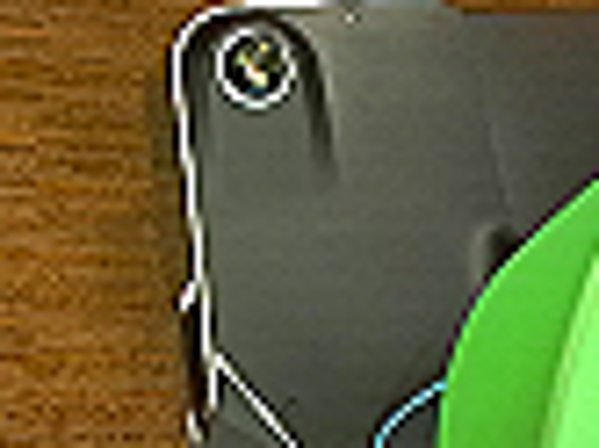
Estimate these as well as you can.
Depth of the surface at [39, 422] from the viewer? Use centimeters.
69.2 cm.
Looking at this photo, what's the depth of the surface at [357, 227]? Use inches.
18.5 in.
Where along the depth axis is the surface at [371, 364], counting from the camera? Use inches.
17.3 in.
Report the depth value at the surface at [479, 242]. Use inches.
18.8 in.
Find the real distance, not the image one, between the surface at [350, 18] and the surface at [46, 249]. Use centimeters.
41.1 cm.
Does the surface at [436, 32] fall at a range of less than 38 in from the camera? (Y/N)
Y.
